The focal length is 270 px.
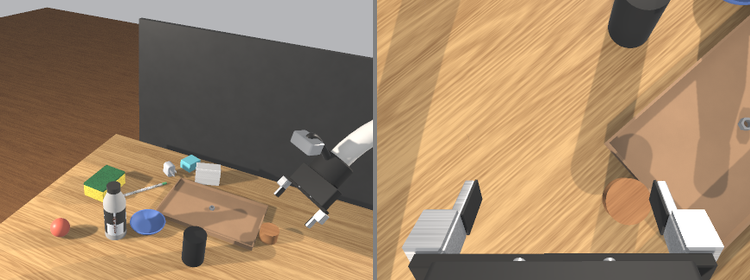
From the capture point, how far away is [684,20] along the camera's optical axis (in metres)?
0.31

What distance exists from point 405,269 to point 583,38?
30.9 cm

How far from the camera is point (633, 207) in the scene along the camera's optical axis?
0.26 metres

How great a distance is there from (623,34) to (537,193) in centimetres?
19.2

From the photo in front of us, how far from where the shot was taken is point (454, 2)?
1.042ft

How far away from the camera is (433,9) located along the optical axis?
0.32 metres

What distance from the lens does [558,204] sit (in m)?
0.29

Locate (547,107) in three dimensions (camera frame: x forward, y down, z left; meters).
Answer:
(0.300, -0.036, 0.018)

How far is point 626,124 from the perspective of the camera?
0.931ft

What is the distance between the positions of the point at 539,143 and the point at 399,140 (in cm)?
15.0

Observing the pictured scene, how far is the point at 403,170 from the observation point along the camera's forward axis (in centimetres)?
29.4

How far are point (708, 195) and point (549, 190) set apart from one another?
0.556 feet

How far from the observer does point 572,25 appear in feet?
1.02

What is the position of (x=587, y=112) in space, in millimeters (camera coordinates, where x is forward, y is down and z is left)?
(298, -30, -27)

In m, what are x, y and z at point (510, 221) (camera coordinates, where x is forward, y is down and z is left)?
(0.285, 0.085, 0.055)

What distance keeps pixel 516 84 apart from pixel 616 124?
12.0 centimetres

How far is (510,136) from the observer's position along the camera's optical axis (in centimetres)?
29.7
